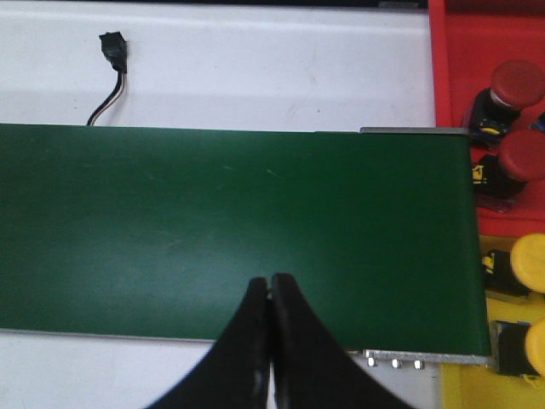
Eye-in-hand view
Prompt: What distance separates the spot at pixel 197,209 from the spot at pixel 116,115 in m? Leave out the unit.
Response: 0.167

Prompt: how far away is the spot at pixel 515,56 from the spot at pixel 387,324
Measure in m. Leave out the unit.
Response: 0.292

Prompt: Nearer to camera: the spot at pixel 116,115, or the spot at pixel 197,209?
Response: spot at pixel 197,209

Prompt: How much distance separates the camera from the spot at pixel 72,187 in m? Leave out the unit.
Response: 0.296

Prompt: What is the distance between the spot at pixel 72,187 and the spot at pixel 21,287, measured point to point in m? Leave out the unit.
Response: 0.072

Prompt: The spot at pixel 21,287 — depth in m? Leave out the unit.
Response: 0.276

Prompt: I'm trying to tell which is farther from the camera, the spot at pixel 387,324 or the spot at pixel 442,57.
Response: spot at pixel 442,57

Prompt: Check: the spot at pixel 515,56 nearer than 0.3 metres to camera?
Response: No

